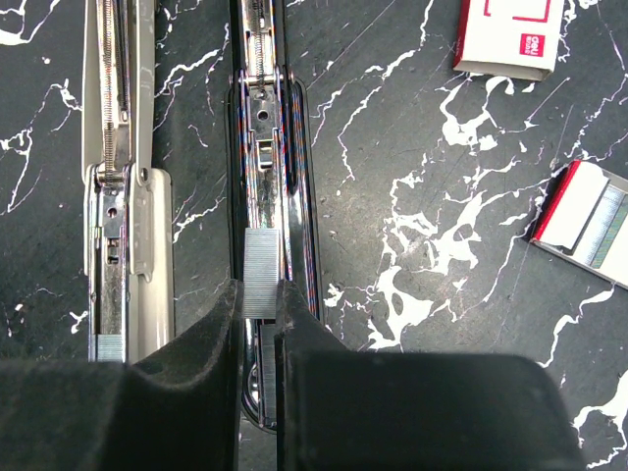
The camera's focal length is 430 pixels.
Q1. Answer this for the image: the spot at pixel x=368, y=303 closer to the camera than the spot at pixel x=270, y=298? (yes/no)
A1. no

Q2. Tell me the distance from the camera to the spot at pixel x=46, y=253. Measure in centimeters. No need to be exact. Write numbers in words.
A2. nineteen centimetres

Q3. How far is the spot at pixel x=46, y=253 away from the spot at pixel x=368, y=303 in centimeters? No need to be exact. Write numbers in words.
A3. fifteen centimetres

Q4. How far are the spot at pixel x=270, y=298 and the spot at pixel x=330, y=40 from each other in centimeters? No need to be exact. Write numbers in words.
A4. twelve centimetres

